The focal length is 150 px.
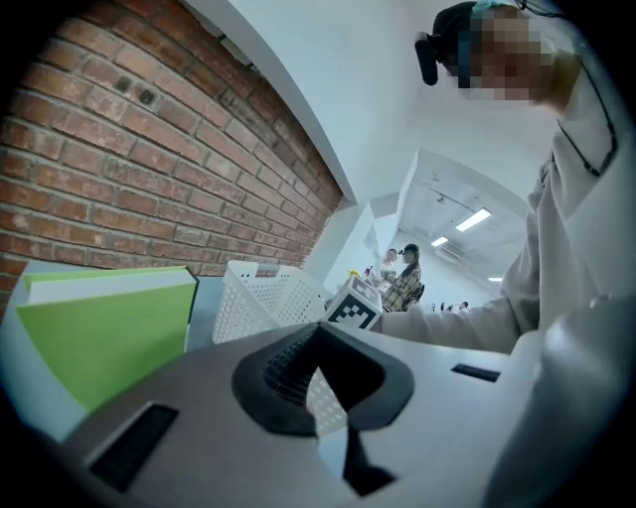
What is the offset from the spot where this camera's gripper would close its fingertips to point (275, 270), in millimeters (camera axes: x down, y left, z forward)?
(3, 126, 316)

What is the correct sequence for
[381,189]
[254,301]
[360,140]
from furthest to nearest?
[381,189] → [360,140] → [254,301]

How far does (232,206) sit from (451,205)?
391.8 centimetres

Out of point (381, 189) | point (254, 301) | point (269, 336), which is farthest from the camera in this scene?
point (381, 189)

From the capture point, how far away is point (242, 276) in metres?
0.310

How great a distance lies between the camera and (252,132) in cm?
38.7

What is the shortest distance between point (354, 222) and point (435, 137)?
107.1 cm

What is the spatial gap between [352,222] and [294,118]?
71.7 centimetres

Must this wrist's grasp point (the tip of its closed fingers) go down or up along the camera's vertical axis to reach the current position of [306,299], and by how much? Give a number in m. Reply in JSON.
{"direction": "down", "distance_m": 0.096}

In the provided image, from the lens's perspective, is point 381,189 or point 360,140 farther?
point 381,189

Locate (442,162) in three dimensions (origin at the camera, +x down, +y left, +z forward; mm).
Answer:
(-1362, -1928, 1701)

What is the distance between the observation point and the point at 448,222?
319.2 centimetres

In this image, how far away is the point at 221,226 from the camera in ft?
1.557

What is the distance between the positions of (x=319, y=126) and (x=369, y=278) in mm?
2872

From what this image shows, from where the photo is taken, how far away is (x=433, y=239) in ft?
14.578

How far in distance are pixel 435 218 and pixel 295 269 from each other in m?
4.541

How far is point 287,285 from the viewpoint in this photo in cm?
47.0

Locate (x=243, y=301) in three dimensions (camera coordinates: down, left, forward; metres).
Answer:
(0.083, 0.120, 0.229)

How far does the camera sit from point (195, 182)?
0.337m

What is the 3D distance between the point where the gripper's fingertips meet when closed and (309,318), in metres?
0.357

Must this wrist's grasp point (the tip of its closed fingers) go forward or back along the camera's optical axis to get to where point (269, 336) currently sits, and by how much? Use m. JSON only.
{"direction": "back", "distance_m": 0.028}

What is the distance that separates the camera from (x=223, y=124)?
30.6 centimetres

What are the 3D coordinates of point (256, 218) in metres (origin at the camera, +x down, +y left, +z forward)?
(-0.132, 0.245, 0.587)

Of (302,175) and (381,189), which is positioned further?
(381,189)

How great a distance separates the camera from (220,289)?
490 mm

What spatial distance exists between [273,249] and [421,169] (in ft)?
9.485

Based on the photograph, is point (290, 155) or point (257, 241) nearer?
point (290, 155)
